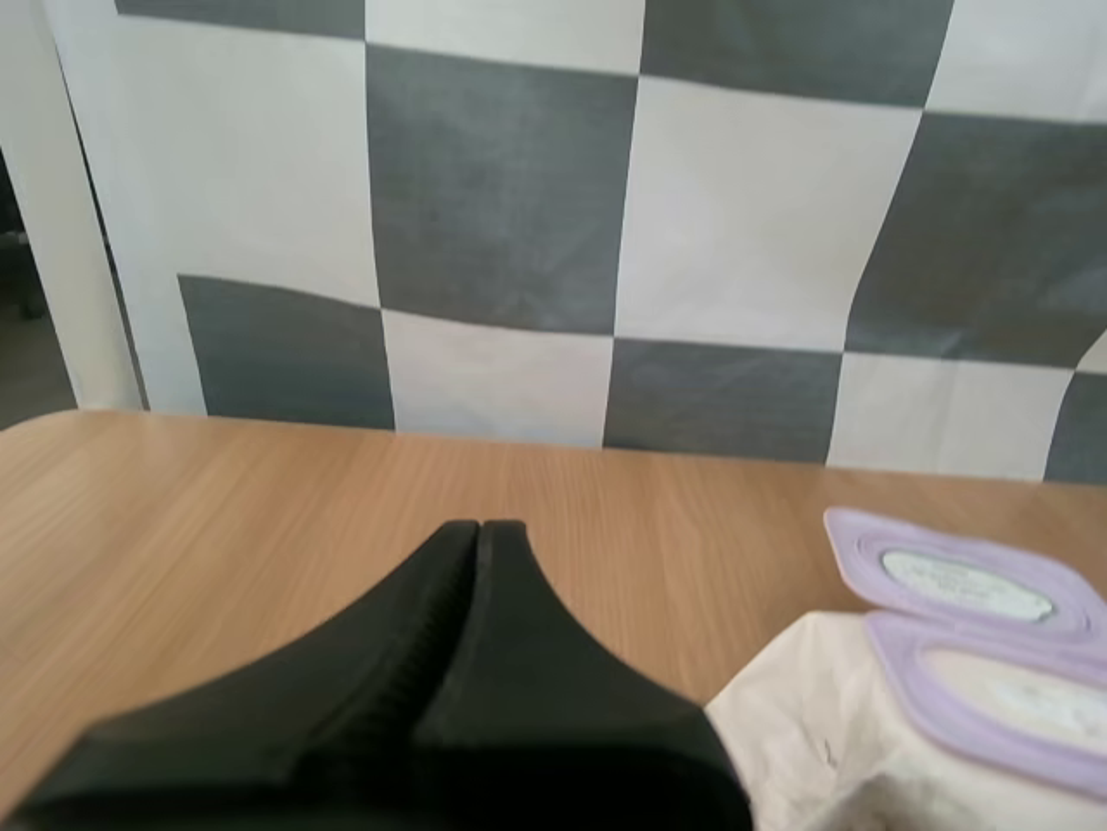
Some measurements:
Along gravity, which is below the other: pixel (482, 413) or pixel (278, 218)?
pixel (482, 413)

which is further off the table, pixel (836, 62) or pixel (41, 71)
pixel (836, 62)

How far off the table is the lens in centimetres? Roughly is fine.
~23 cm

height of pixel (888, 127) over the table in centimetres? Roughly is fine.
~22 cm

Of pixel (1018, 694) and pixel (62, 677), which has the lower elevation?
pixel (62, 677)

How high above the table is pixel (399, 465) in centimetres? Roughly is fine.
~0 cm

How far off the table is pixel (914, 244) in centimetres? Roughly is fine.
~15 cm

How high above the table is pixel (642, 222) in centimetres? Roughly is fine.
~15 cm

